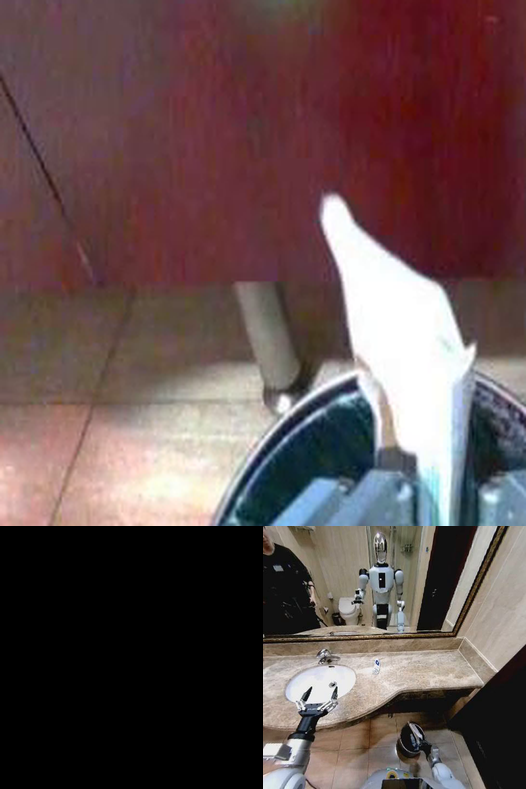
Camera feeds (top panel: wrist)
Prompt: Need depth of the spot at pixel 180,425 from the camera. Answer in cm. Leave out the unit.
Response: 79.3

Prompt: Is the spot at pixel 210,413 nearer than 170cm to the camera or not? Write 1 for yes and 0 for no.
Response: 1

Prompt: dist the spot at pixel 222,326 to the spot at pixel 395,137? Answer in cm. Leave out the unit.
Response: 42.6

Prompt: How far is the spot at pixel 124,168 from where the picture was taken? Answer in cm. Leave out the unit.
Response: 55.6

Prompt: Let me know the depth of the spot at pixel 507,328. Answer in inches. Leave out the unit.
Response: 28.3

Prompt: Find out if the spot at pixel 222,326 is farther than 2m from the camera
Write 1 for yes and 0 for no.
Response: 0

